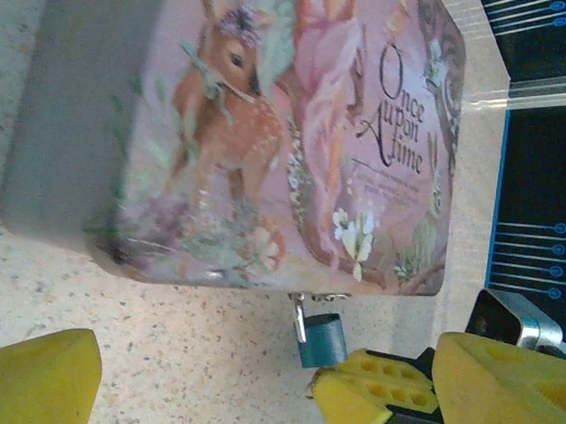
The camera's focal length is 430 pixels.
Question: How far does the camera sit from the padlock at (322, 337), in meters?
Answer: 0.223 m.

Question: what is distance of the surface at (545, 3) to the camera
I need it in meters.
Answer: 0.627 m.

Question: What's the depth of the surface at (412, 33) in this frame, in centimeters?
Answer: 22.7 cm.

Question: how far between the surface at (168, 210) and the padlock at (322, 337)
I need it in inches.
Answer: 5.5 in.

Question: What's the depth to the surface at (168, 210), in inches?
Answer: 4.3 in.

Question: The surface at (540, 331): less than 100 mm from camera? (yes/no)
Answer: No.

